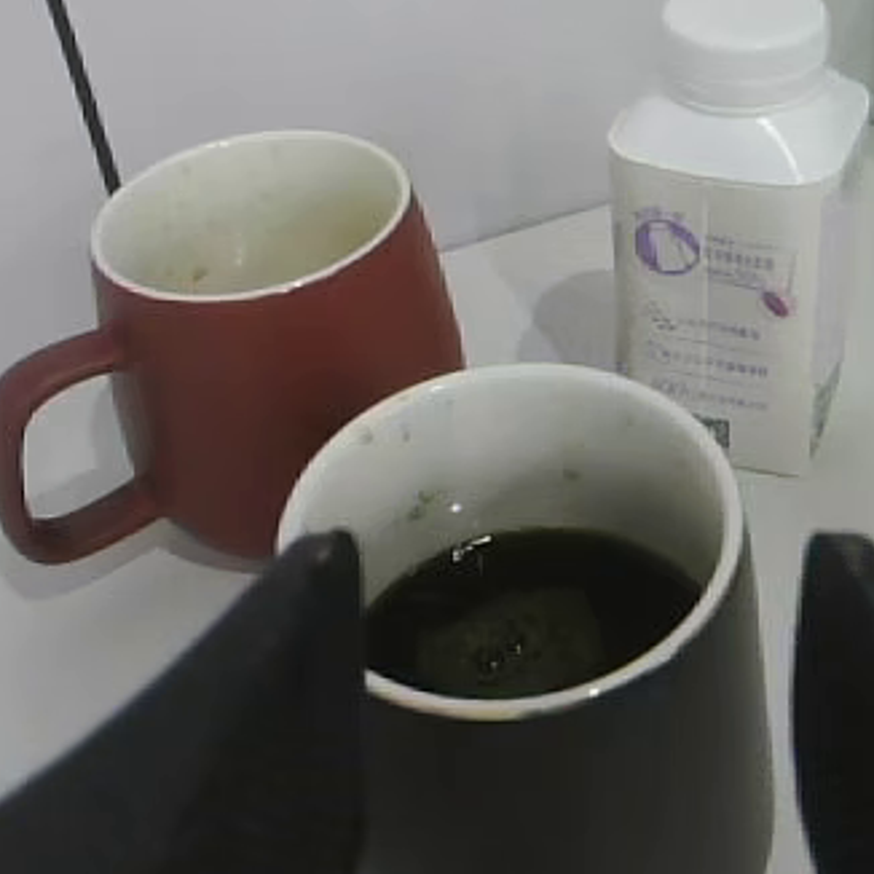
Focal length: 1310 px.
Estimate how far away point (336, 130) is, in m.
0.414
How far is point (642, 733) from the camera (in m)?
0.203
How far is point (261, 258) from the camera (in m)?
0.362
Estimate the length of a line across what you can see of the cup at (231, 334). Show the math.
True size ≈ 12.8 cm
Endpoints: (14, 545), (401, 170)
Size in pixels = sqrt((401 - 14)^2 + (545 - 170)^2) = 539 px
